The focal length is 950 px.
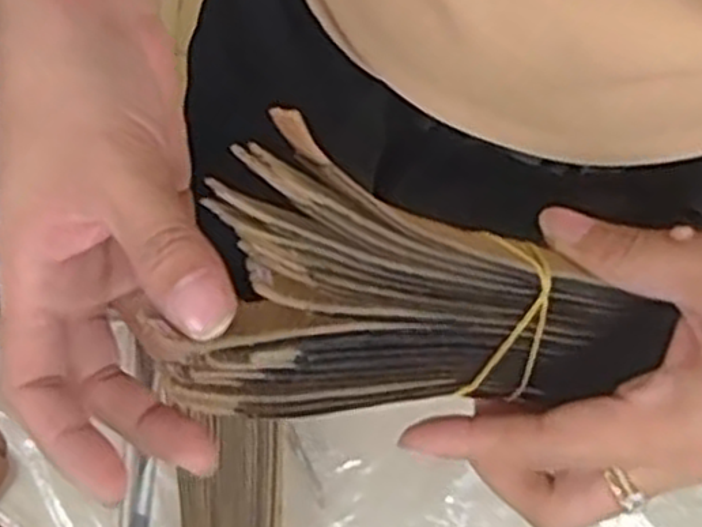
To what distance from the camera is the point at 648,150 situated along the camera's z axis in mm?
363

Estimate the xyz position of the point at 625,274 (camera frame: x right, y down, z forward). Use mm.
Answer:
(78, 3, 287)

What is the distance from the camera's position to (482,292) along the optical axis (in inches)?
10.85

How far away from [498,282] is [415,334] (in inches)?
1.09

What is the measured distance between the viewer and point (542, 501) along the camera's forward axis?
0.930 feet

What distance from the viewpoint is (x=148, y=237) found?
0.246 m

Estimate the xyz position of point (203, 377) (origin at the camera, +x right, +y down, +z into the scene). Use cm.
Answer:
(-4.0, 3.1, 25.3)

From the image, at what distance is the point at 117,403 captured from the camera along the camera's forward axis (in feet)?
0.938

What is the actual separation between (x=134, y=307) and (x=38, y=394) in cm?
4.9

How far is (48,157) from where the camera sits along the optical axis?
0.251 meters

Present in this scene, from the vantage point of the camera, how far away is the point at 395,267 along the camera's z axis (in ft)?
0.835

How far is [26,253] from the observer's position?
258mm

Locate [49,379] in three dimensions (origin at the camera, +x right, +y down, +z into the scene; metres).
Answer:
(-0.087, 0.033, 0.266)

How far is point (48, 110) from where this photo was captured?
251 millimetres
